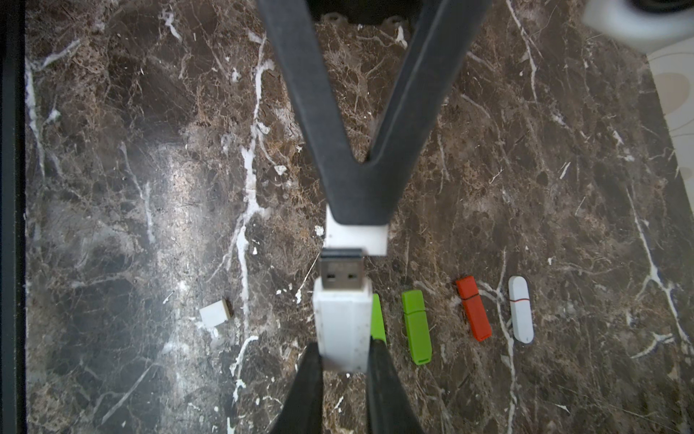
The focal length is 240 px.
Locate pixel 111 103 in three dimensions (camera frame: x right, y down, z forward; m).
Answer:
(-0.199, -0.089, 0.205)

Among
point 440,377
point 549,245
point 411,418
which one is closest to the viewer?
point 411,418

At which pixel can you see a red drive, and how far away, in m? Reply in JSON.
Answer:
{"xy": [474, 307], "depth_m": 0.233}

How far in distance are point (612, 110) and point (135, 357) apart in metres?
0.570

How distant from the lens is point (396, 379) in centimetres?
7.2

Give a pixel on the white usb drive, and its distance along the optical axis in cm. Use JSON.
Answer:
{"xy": [341, 323], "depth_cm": 7.8}

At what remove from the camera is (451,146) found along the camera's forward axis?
0.261m

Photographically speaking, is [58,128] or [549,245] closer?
[58,128]

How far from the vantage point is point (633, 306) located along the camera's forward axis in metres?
0.279

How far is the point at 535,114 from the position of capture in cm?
28.8

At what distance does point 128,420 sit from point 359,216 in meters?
0.245

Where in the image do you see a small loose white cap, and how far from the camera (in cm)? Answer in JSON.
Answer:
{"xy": [214, 313], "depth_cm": 19.2}

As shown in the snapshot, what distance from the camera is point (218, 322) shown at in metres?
0.191

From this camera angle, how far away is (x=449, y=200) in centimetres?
25.2

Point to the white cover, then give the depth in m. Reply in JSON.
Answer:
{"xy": [356, 234], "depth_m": 0.068}

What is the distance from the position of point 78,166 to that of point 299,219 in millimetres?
180

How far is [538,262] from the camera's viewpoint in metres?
0.262

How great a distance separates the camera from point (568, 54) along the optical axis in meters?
0.311

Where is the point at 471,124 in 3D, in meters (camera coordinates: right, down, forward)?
(0.139, -0.094, 0.269)

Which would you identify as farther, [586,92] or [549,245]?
[586,92]

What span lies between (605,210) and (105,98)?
0.528 meters
